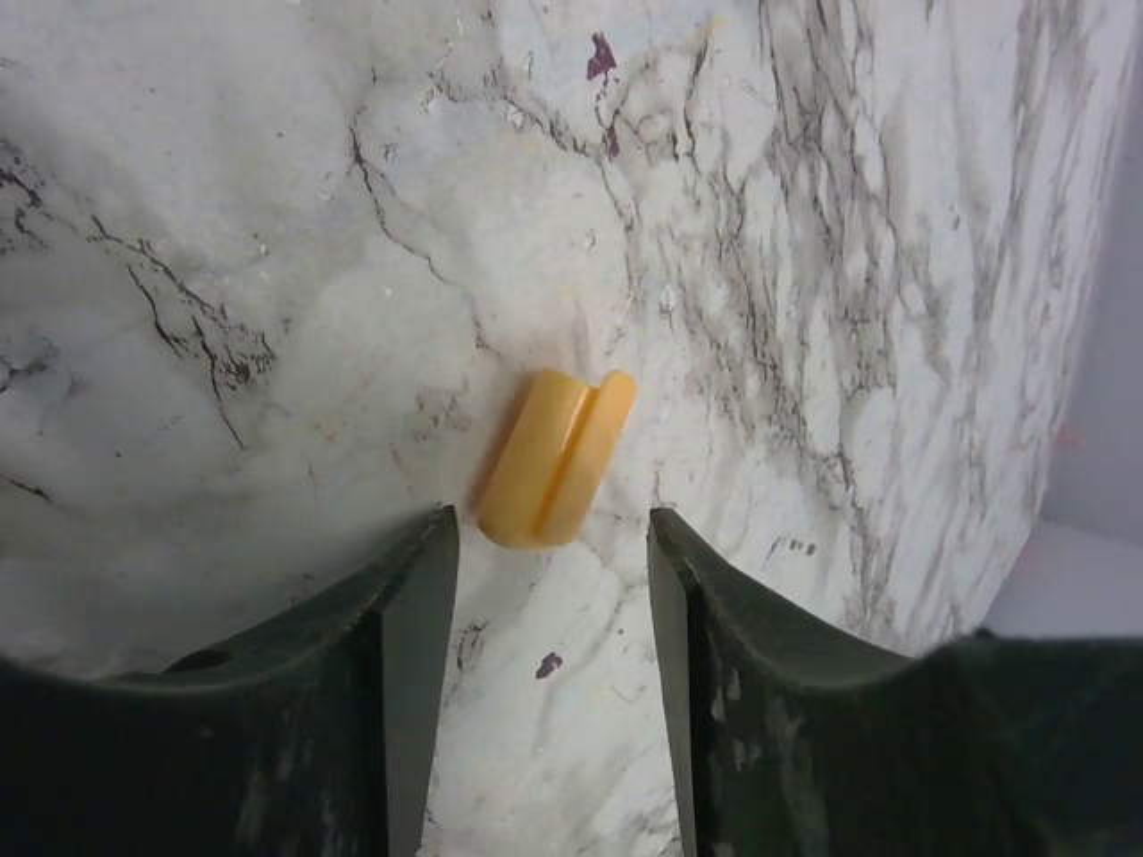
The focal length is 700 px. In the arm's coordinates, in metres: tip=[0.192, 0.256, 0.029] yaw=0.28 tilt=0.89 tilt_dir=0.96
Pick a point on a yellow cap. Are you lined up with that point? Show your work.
Yellow cap: pixel (549, 468)
Where the gripper would land if lowered vertically: (542, 521)
Error right in the image ~ 0.003 m
Error up in the image ~ 0.011 m
Image right, in the arm's axes = (cos(yaw), sin(yaw)) = (cos(0.28), sin(0.28)) = (0.961, 0.276)
Image up, in the arm's axes = (-sin(yaw), cos(yaw)) = (-0.276, 0.961)
Move = error right * image right + error up * image up = 0.003 * (0.961, 0.276) + 0.011 * (-0.276, 0.961) = (0.000, 0.011) m
Target = tip + move = (0.192, 0.256) + (0.000, 0.011) = (0.192, 0.267) m
Distance to move = sqrt(0.000**2 + 0.011**2) = 0.011 m
Lined up (within 0.02 m)? 0.011 < 0.02, so yes
